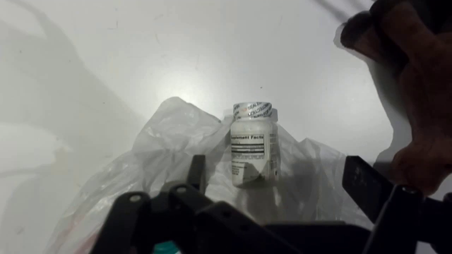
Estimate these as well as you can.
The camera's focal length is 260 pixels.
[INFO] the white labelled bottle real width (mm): 47
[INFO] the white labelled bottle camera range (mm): 238
